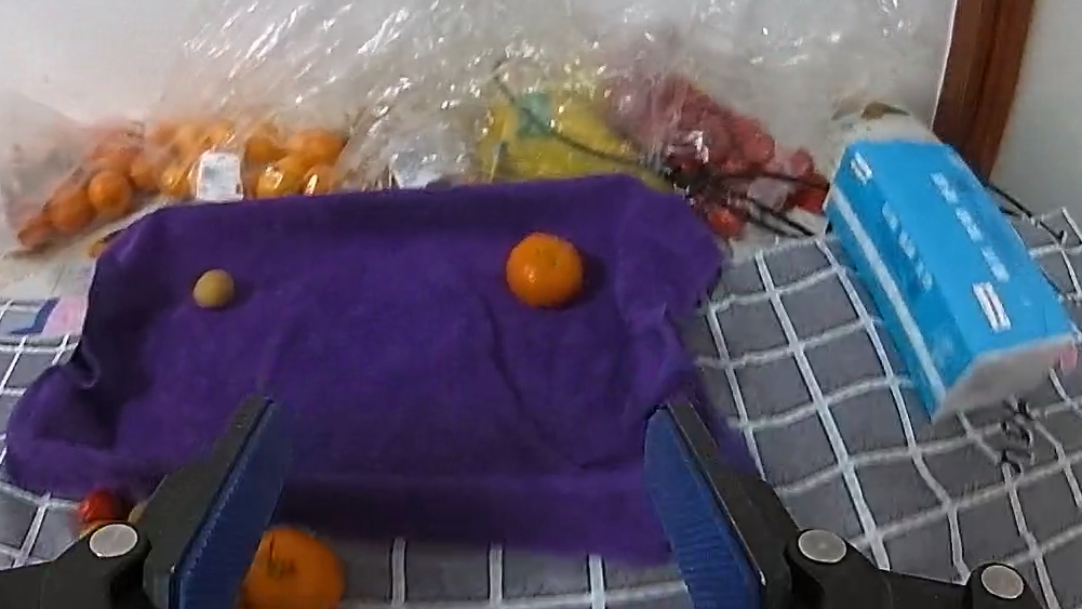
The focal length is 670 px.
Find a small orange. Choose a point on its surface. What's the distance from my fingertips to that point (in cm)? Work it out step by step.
Where the fingertips would meet: pixel (468, 423), depth ≈ 12.9 cm
Small orange: pixel (545, 267), depth ≈ 35.6 cm
Ahead = object depth − fingertip depth = 35.6 − 12.9 = 22.7 cm
Right of the fingertips ≈ 4.3 cm
Down from the fingertips ≈ -2.1 cm
Distance = √(ahead² + right² + down²) = √(22.7² + 4.3² + (-2.1)²) = 23.2 cm
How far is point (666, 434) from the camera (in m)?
0.101
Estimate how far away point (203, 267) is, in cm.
42.8
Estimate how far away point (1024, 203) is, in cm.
44.2
